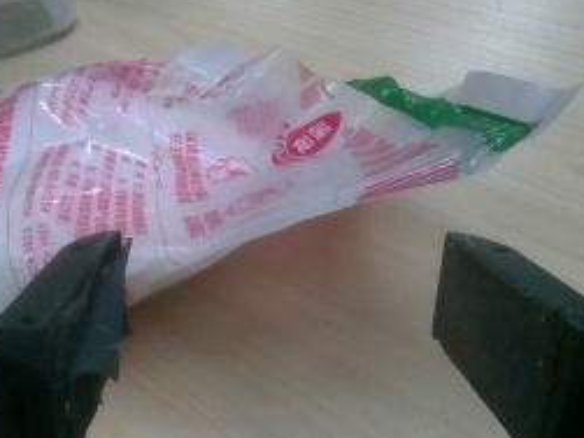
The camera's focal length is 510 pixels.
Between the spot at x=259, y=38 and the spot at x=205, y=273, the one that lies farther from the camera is the spot at x=259, y=38.
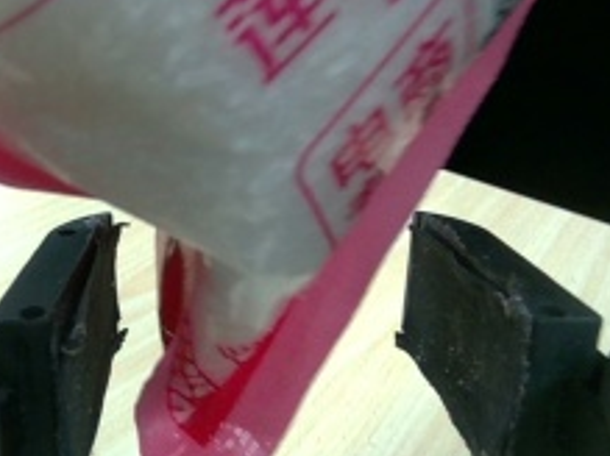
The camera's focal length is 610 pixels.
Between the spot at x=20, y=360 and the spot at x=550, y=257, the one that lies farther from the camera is the spot at x=550, y=257.
